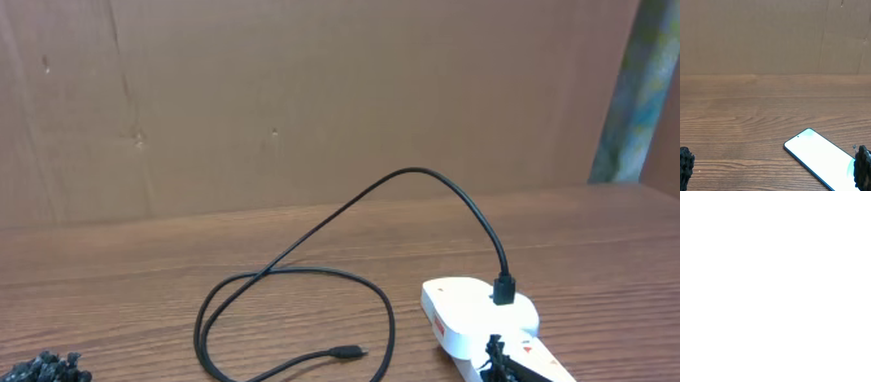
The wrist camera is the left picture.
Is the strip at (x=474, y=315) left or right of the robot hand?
Right.

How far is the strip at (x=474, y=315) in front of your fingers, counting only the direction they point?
17.7 cm.

